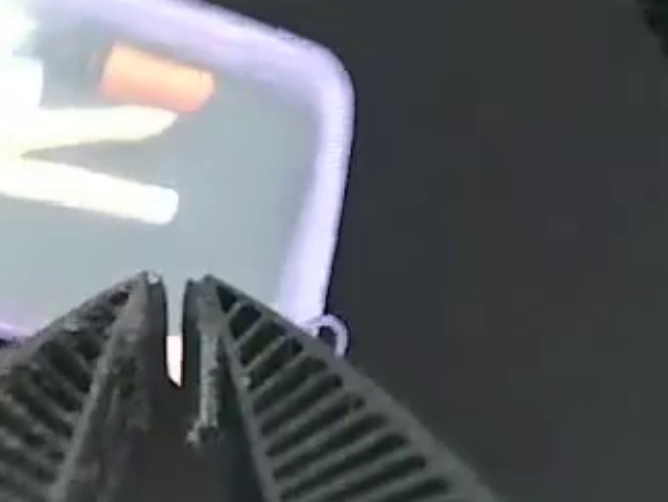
**For pixel x=305, y=411 and the pouch at x=7, y=117, which is farther from the camera?**
The pouch at x=7, y=117.

**What depth would a depth sensor at the camera report for pixel x=581, y=308 in cm? A rough figure will do.**
44 cm.

**Taking 19 cm as the threshold, is pixel x=11, y=374 beyond it from the camera?**
Nope.

**I'd like to know the distance between pixel x=156, y=171 and the pouch at x=7, y=117. In cm, please. A rough figure will do.**
6 cm.

